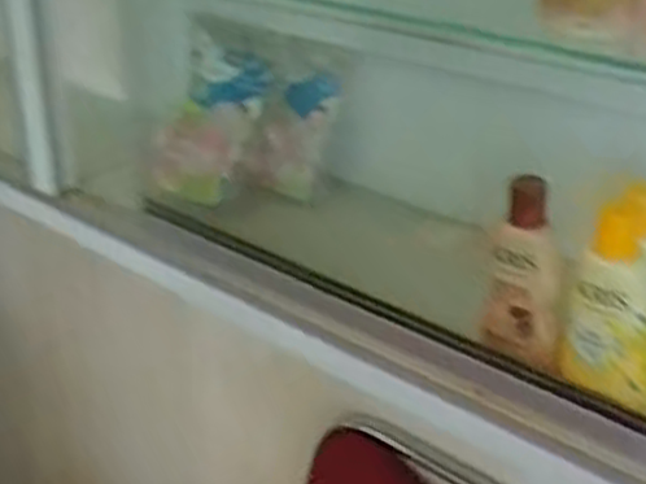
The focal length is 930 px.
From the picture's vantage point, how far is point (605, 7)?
18.50 inches

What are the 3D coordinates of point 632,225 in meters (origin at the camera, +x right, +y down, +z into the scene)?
(0.167, -0.009, 0.492)

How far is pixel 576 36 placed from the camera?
472 millimetres

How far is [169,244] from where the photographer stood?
74.5 cm

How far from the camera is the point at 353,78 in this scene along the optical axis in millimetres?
757

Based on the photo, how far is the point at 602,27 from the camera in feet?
1.547

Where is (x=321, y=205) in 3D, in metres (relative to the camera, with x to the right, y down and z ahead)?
(-0.001, -0.032, 0.819)

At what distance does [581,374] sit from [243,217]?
1.208 ft

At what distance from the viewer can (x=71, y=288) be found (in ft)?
4.546

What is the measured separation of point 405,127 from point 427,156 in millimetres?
48

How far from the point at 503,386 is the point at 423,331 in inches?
2.32

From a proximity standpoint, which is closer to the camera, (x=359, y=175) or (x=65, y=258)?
(x=359, y=175)

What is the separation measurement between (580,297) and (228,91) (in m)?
0.400

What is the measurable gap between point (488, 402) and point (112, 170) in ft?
1.616

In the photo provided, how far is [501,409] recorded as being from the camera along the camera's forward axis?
55.7 centimetres

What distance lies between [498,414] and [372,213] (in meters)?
0.321

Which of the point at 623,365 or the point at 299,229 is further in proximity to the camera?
the point at 299,229

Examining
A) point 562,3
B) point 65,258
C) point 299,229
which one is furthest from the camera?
point 65,258

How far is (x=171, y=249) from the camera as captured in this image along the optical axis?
2.443ft

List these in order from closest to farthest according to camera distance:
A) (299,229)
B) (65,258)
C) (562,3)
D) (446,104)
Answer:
(562,3) < (446,104) < (299,229) < (65,258)

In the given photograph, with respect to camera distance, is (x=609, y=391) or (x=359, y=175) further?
(x=359, y=175)

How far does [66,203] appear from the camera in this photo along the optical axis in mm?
849

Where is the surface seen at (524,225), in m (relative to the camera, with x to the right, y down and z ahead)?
(0.116, -0.010, 0.527)
